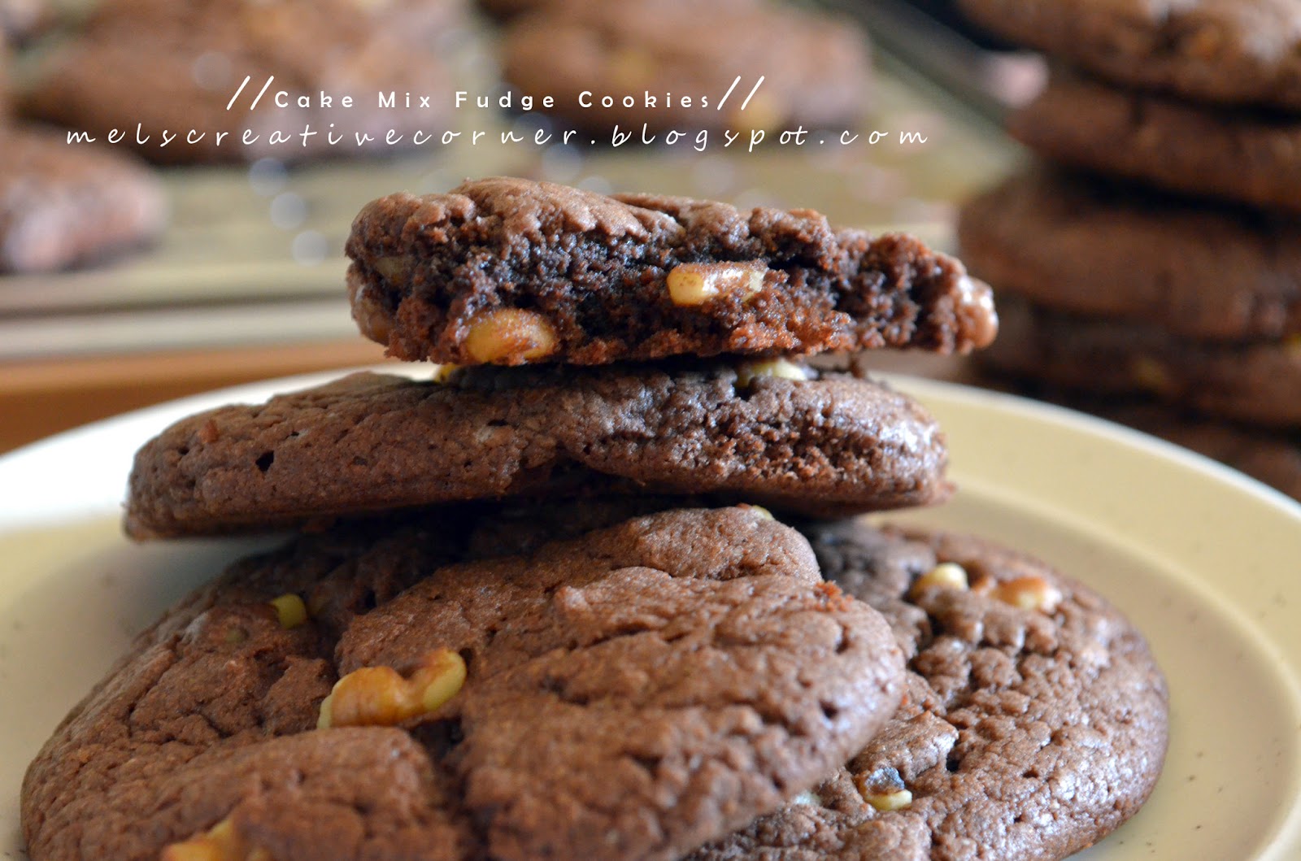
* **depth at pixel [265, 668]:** 0.163 m
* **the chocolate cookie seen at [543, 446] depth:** 0.157 m
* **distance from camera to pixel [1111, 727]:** 0.168 m
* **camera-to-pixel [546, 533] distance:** 0.170 m
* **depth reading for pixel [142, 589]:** 0.194 m
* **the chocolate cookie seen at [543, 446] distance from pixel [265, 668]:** 0.031 m
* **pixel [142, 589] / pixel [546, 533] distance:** 0.049 m
